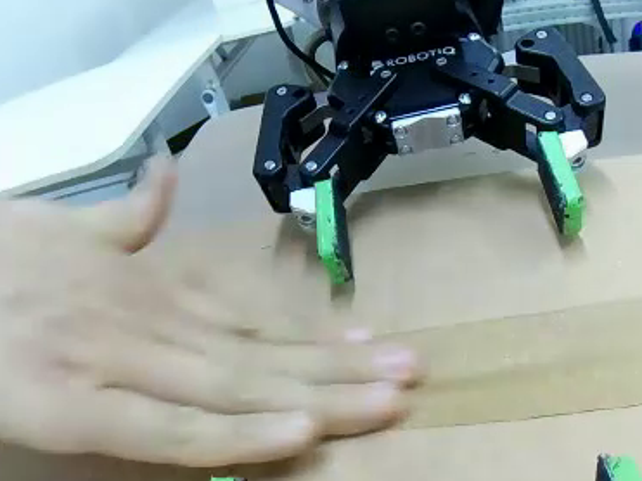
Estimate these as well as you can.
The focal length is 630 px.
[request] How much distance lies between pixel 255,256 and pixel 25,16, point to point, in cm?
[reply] 173.7
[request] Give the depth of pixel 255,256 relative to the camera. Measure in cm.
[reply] 27.9
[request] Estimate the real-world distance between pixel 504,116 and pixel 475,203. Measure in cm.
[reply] 4.0
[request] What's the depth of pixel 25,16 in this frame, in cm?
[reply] 163.8
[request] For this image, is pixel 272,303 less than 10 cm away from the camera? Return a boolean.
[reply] false
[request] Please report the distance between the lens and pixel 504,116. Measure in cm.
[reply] 25.6
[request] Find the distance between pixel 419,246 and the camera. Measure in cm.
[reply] 25.4
